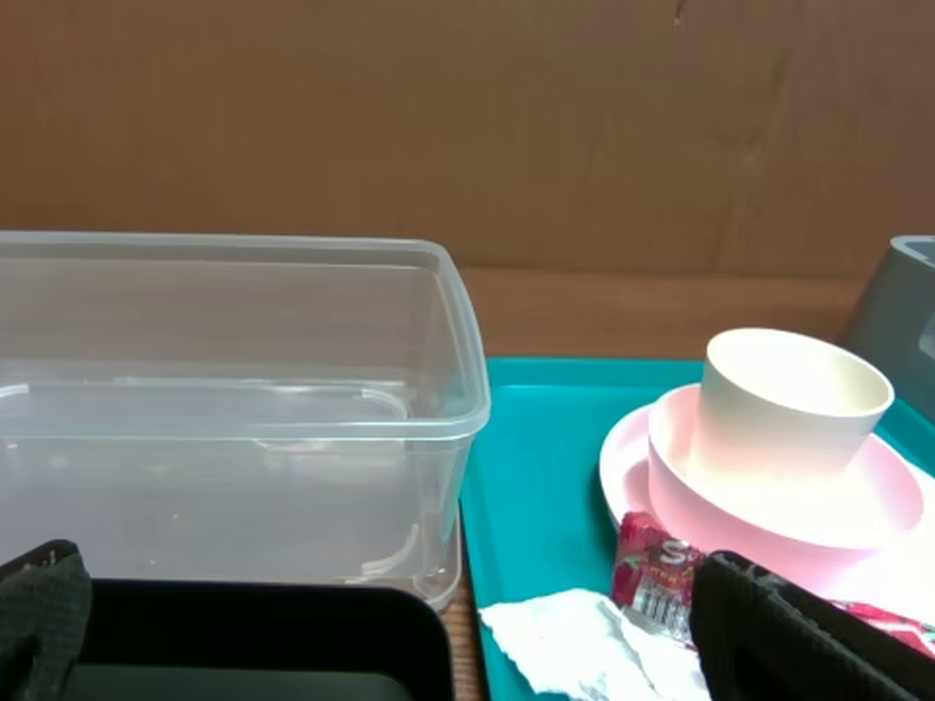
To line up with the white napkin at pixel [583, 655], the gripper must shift right.
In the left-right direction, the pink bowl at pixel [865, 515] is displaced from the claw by 21.4 cm to the right.
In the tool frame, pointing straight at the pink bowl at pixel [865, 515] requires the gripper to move down.
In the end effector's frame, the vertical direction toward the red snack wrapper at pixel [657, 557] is down.
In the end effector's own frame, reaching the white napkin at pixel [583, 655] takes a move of 7.6 cm to the right, 14.4 cm down and 10.0 cm forward.
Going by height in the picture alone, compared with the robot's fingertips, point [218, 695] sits lower.
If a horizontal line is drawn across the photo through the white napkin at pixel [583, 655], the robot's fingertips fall above it.
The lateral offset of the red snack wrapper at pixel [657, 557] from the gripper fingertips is 10.4 cm to the right.
